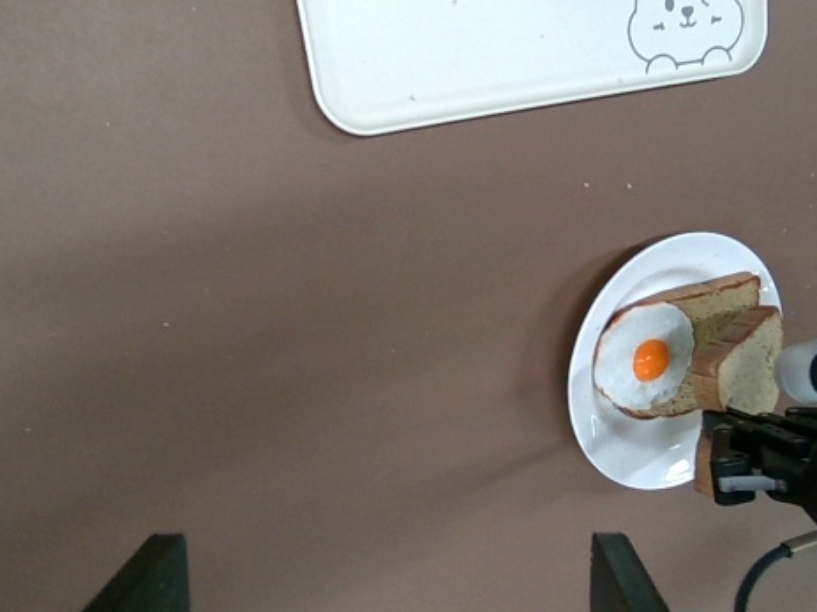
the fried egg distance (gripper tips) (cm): 43
